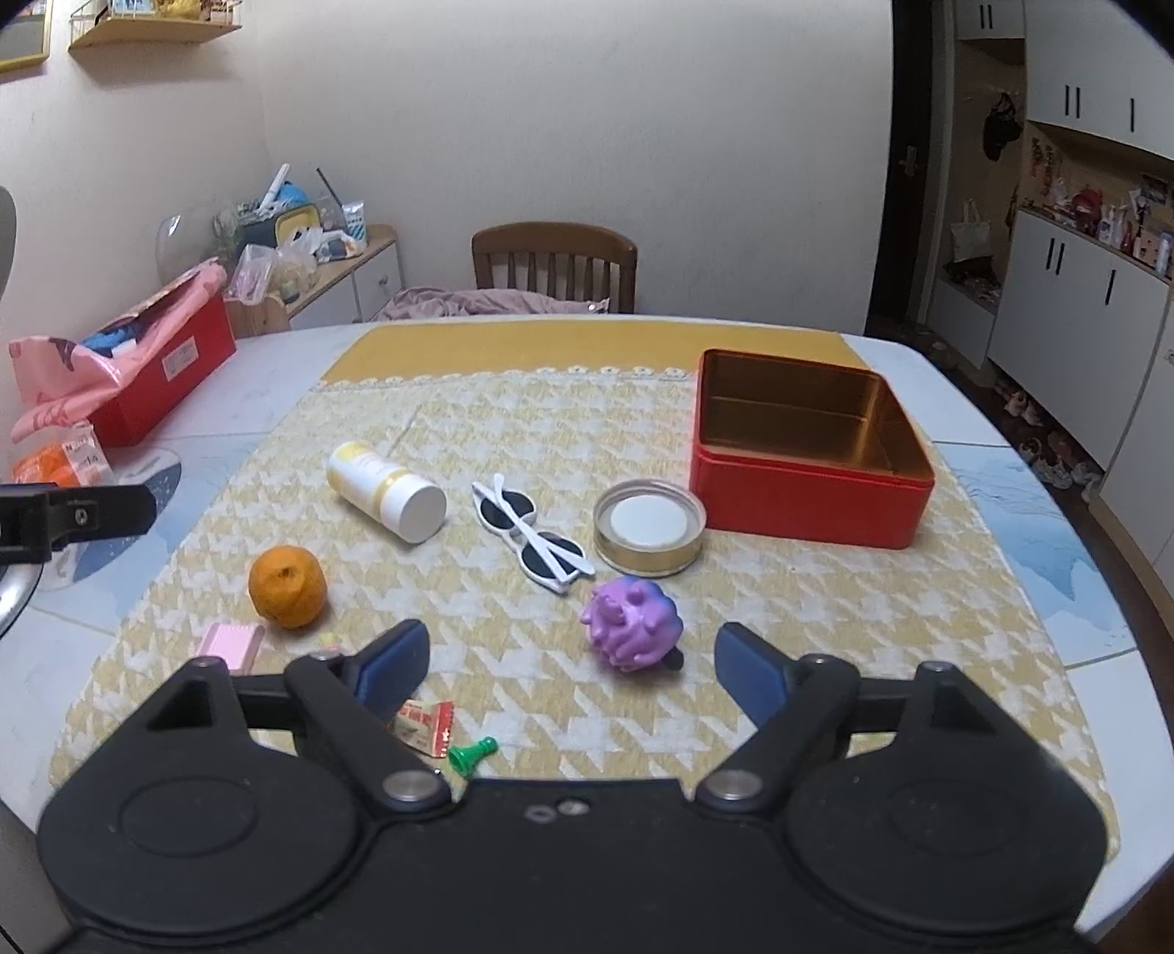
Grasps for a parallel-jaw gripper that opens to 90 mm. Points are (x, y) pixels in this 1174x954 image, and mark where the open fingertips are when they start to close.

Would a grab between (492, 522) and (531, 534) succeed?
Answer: No

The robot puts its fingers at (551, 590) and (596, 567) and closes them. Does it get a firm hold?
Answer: No

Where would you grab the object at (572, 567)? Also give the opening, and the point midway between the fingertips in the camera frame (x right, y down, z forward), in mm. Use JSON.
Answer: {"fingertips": [[492, 561], [556, 529]], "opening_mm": 53, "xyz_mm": [-35, 30, 377]}

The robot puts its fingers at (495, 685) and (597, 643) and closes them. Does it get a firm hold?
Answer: No

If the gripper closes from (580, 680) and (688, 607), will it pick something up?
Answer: Yes

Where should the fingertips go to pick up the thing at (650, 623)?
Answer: [[563, 630], [700, 639]]

